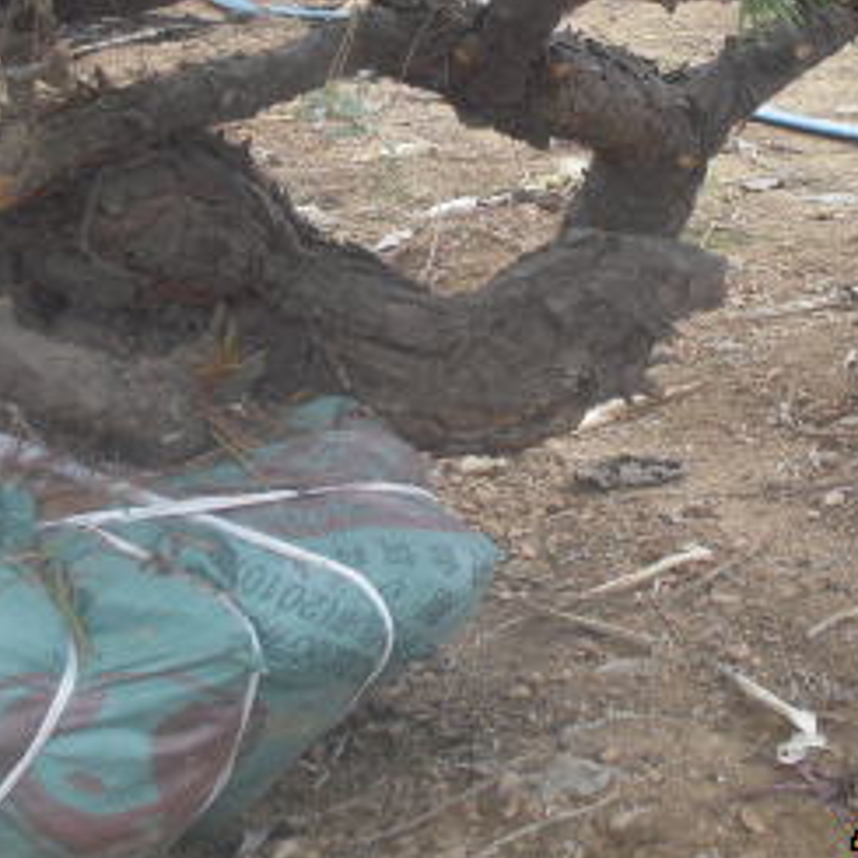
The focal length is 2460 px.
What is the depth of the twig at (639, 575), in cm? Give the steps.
Edge pixels: (580, 599), (711, 549)
True size ≈ 10.9 cm
Size in the image = √((711 - 580)² + (599 - 549)²) = 140 px
Depth = focal length × true size / size in the image = 2460 × 10.9 / 140 = 191.5 cm
